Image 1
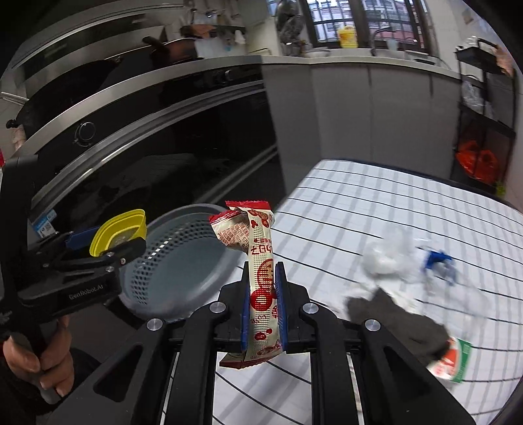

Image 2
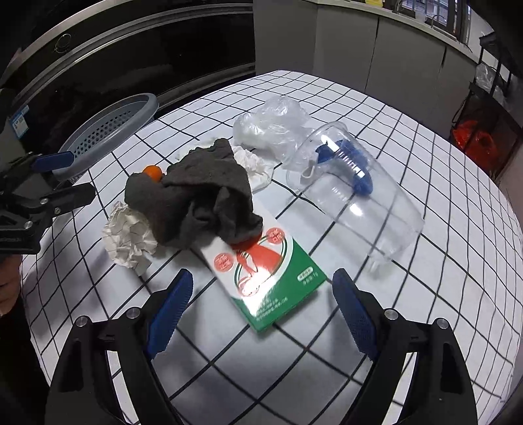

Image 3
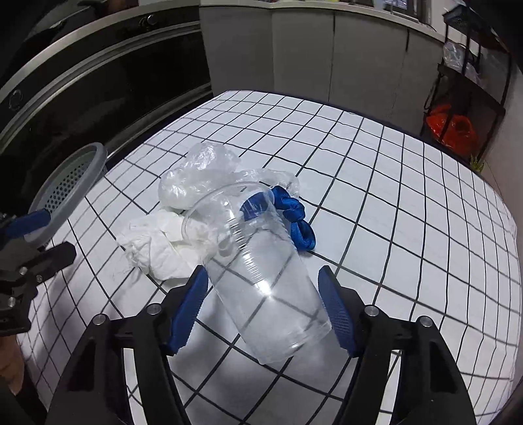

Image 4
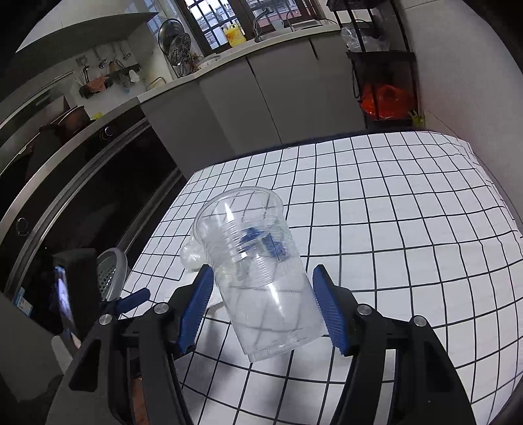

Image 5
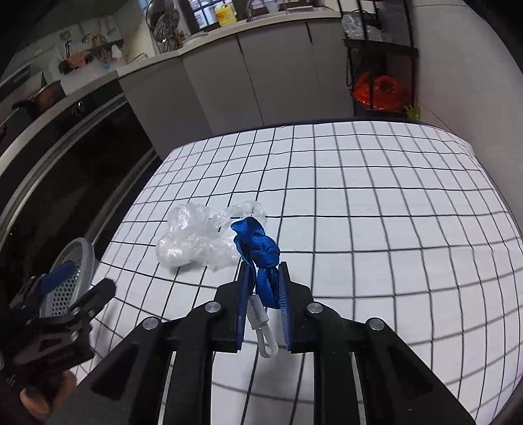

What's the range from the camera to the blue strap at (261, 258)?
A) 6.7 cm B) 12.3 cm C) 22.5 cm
B

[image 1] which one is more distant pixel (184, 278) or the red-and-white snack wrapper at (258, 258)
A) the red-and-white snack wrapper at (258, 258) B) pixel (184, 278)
B

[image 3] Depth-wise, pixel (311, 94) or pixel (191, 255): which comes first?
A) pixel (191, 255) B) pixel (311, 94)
A

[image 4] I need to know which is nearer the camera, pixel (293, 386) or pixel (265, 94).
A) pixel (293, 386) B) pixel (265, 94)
A

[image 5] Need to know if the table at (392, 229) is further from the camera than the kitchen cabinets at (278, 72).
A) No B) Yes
A

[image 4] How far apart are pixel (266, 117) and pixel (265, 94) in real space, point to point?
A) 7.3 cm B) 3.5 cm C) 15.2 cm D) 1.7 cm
C

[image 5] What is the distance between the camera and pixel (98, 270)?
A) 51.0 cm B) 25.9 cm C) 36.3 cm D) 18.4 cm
B

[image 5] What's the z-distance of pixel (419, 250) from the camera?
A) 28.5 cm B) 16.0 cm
B

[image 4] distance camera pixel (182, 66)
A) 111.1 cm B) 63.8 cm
A

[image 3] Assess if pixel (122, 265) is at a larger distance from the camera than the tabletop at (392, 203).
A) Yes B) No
B

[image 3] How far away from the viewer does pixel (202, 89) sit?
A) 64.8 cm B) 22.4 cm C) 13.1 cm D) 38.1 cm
A

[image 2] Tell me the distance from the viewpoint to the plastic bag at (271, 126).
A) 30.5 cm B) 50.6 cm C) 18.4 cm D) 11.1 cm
C

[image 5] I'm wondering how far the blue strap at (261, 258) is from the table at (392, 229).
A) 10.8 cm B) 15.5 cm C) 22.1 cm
B

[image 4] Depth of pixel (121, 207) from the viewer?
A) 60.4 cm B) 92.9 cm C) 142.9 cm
A

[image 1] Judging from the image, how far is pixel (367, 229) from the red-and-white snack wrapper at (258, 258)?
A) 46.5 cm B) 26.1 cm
B

